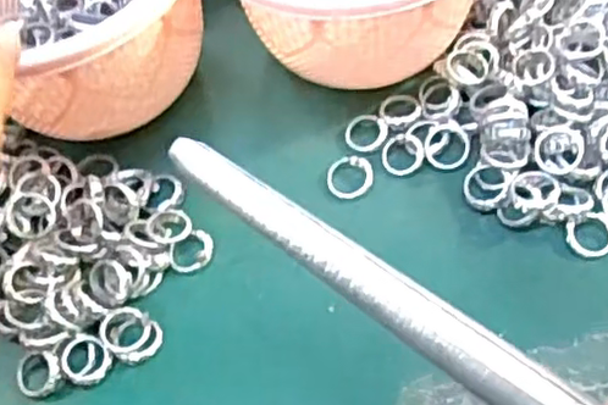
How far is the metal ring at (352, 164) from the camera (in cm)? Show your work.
Endpoints: (325, 177), (374, 177)
Real span ≈ 2.4 cm
Span in pixels = 374 - 325 = 49 px
Focal length ≈ 780 px
Distance from the camera = focal length × real span / span in pixels = 780 × 2.4 / 49 = 38.2 cm
